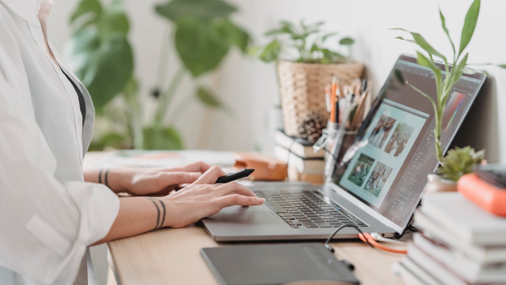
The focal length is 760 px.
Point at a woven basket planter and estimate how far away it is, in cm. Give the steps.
Position in the image: (309, 89)
Edge pixels: (283, 109), (357, 63)
Apparent size = √((357 - 283)² + (109 - 63)²) = 87 px
Physical size ≈ 14.8 cm
Depth = focal length × physical size / apparent size = 760 × 14.8 / 87 = 129.3 cm
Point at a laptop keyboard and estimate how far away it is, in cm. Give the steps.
Position in the image: (307, 209)
Edge pixels: (255, 193), (366, 225)
Apparent size = √((366 - 255)² + (225 - 193)²) = 116 px
Physical size ≈ 15.8 cm
Depth = focal length × physical size / apparent size = 760 × 15.8 / 116 = 103.5 cm
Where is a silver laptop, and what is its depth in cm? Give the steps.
Position in the image: (363, 170)
Edge pixels: (216, 239), (483, 81)
Apparent size = √((483 - 216)² + (239 - 81)²) = 310 px
Physical size ≈ 42.3 cm
Depth = focal length × physical size / apparent size = 760 × 42.3 / 310 = 103.7 cm
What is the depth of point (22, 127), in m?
0.86
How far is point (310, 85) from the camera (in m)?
1.26
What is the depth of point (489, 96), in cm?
98.0
